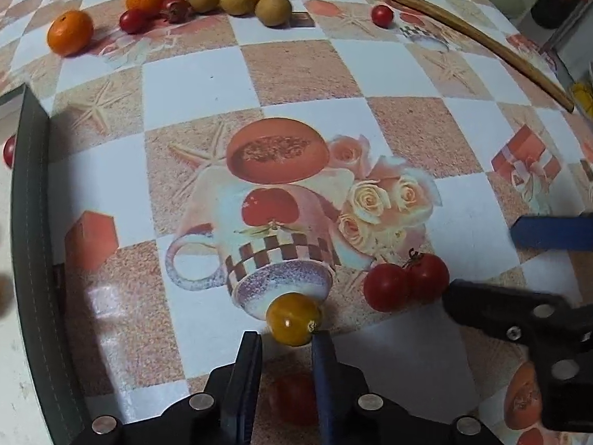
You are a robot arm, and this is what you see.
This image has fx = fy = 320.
in the frame, does the yellow cherry tomato seen at (293, 316) sit left or right of the red cherry tomato seen at (388, 281)? left
With the gripper fingers opening to 4.9 cm, is the yellow cherry tomato seen at (293, 316) narrow enough to fit between them? yes
